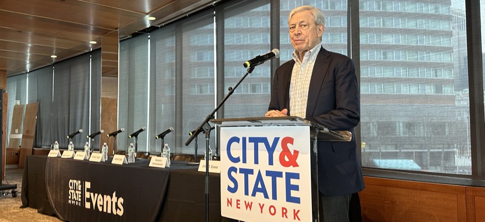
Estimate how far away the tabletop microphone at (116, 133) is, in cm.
414.1
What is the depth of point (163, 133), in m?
3.512
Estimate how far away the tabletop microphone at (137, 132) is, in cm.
393.4
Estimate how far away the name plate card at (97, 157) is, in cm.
371.1
